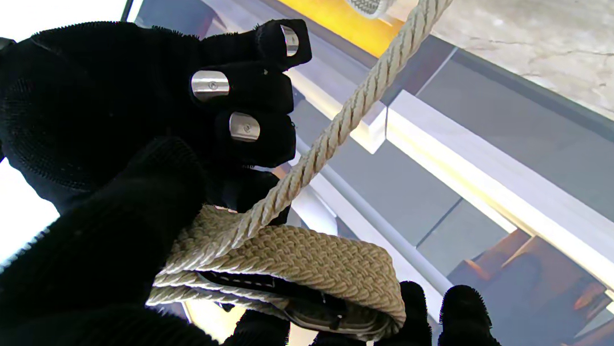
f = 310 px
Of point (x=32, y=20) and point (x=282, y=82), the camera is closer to point (x=282, y=82).
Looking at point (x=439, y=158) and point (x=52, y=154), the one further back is point (x=439, y=158).
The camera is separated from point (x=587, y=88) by 288 millimetres.
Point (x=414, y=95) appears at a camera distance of 445 millimetres.
